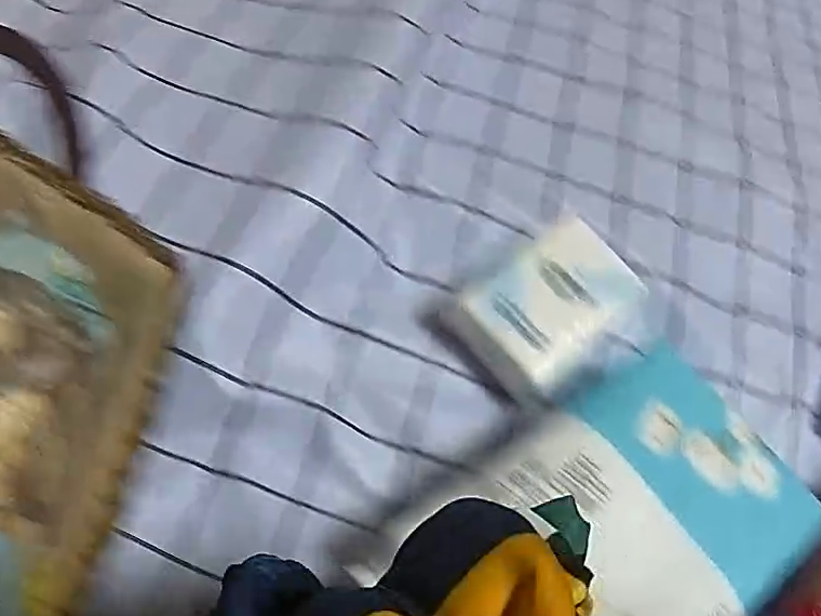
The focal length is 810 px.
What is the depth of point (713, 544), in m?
0.259
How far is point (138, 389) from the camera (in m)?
0.221
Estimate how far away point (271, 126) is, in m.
0.329
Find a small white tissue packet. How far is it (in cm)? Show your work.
Location: (534, 322)
Edge pixels: (506, 264), (594, 357)
Apparent size = √((594 - 506)² + (357 - 264)²) = 128 px
Actual size ≈ 5.2 cm
Distance = focal length × actual size / apparent size = 810 × 5.2 / 128 = 32.9 cm
